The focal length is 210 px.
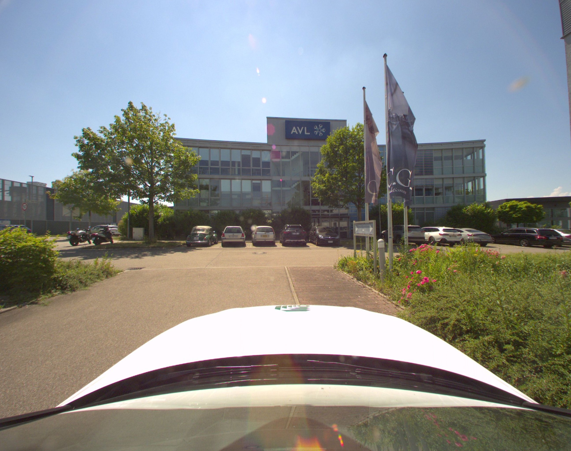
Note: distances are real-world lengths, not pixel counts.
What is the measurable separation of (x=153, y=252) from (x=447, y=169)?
32.1m

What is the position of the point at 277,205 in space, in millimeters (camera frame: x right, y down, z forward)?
(-1419, -2298, 26158)

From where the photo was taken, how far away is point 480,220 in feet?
73.0

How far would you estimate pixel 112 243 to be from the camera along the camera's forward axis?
1639 cm

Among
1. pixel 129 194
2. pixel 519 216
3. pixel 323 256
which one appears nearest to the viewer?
pixel 323 256

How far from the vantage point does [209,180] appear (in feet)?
80.6

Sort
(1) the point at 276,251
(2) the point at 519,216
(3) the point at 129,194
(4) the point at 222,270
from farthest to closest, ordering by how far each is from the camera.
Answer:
1. (2) the point at 519,216
2. (3) the point at 129,194
3. (1) the point at 276,251
4. (4) the point at 222,270

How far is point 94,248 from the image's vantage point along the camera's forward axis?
41.9ft

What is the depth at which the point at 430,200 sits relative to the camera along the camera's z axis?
87.8ft

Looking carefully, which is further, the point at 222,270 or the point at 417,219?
the point at 417,219

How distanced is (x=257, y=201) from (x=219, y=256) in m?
15.6

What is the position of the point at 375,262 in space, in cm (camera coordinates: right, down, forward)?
(267, 117, 664)

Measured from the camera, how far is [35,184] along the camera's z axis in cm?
4333

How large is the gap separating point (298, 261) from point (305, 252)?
3.41 m

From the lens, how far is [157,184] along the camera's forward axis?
18047 millimetres

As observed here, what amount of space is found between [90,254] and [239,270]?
9.13 metres

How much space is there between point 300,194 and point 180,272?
67.9 feet

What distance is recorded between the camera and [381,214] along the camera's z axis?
22658 millimetres

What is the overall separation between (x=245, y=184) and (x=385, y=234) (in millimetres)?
16304

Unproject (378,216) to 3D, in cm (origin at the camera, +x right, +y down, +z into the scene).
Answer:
(968, -82, 2322)

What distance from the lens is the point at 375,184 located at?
24.6 ft

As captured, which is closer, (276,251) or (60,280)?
(60,280)

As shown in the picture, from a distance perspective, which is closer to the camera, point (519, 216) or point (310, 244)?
point (310, 244)
